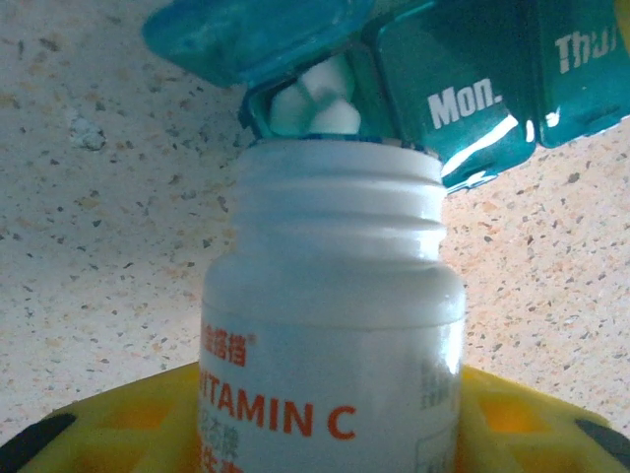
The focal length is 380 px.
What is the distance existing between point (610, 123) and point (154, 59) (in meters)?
0.104

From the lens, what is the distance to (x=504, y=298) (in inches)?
5.41

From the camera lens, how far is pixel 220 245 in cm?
11.3

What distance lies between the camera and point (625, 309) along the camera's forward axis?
149 millimetres

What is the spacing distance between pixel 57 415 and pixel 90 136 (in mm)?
63

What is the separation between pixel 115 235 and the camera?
0.107 metres

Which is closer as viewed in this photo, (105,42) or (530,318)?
(105,42)

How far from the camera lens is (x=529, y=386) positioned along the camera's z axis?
0.542 ft

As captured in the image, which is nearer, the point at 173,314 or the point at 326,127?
the point at 326,127

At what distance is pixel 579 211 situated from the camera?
12.3 cm

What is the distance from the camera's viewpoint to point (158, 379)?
76 millimetres

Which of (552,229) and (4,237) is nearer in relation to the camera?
(4,237)

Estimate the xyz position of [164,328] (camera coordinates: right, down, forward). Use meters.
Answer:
(-0.049, 0.030, 0.125)

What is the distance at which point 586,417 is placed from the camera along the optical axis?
0.206 feet

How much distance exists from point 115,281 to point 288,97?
78mm

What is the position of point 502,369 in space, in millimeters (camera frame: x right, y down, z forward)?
(77, 55, 157)
